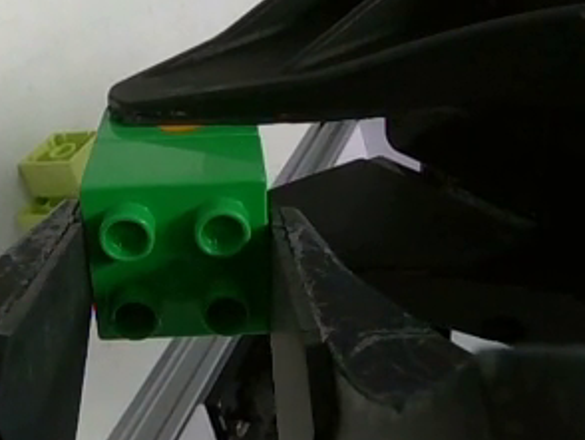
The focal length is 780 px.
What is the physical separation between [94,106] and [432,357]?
36.9 centimetres

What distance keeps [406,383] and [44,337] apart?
0.052 metres

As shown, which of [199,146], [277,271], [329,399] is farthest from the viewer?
[199,146]

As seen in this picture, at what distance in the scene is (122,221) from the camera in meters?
0.133

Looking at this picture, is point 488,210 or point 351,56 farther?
point 488,210

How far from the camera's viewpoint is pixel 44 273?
0.104 meters

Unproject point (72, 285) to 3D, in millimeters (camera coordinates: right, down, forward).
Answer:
(-34, 10, 120)

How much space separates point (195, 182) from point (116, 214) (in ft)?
0.047

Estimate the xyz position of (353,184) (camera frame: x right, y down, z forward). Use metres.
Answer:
(0.015, -0.009, 0.198)

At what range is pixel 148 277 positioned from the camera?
0.138 metres

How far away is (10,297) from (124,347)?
1.188ft

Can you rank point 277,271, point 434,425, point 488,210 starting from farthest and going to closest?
point 488,210
point 277,271
point 434,425

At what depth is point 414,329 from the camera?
0.090 metres

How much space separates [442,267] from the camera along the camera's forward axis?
0.166 m

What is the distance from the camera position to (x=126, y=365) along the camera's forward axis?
0.449m

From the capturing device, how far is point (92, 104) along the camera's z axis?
0.418 m

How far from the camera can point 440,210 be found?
0.186 meters

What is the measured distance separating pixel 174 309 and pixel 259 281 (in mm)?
16

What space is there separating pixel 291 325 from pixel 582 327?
0.081 metres

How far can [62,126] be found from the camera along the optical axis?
39.5 centimetres

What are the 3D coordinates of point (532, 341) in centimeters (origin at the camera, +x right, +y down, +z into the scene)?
(4.9, 2.4, 16.9)

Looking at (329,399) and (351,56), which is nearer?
(329,399)
